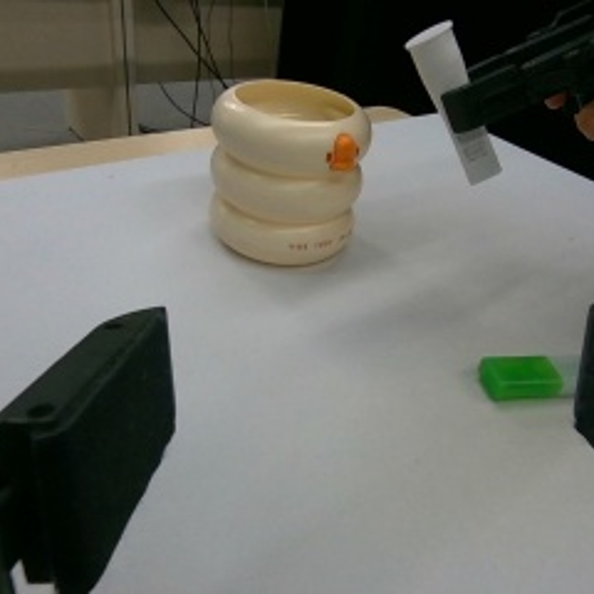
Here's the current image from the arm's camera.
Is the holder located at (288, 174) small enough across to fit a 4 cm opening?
No
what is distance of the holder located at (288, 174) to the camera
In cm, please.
Somewhere near 32 cm.
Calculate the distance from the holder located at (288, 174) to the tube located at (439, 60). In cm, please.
10 cm
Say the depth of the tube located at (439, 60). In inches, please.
That's 11 in.
